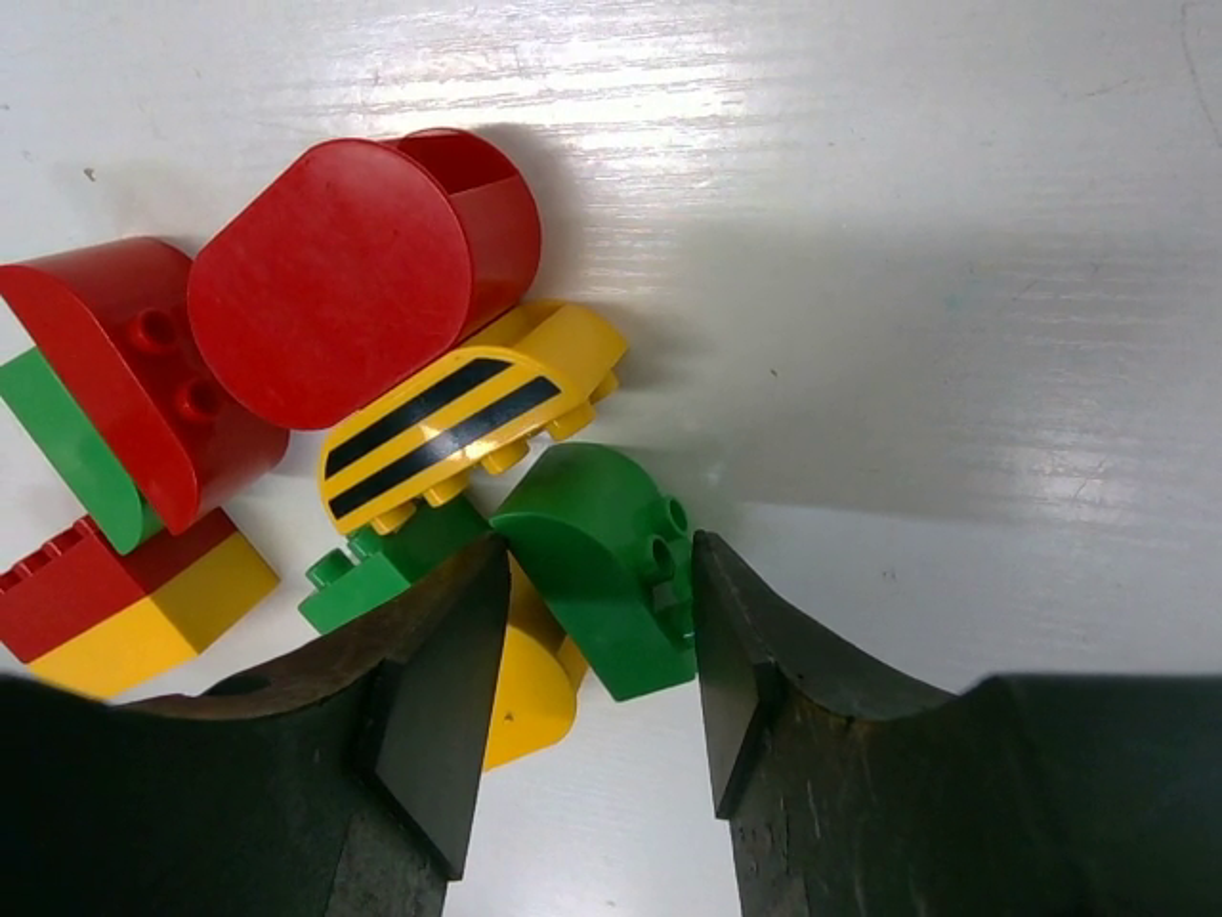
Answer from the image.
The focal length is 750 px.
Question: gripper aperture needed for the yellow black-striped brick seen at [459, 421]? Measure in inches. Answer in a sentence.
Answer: The yellow black-striped brick seen at [459, 421] is approximately 0.9 inches in width.

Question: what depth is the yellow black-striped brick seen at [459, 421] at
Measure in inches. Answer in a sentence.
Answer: The distance from the camera to the yellow black-striped brick seen at [459, 421] is 5.2 inches.

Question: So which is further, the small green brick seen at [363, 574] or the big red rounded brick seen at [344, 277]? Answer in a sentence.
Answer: Comparing the small green brick seen at [363, 574] with the big red rounded brick seen at [344, 277], the object at greater depth is the small green brick.

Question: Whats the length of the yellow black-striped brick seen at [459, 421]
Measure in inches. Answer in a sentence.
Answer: Physically, the yellow black-striped brick seen at [459, 421] is about 2.7 inches in length.

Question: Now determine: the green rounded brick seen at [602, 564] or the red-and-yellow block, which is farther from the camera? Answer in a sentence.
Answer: Between the green rounded brick seen at [602, 564] and the red-and-yellow block, the one lying at greater depth is the red-and-yellow block.

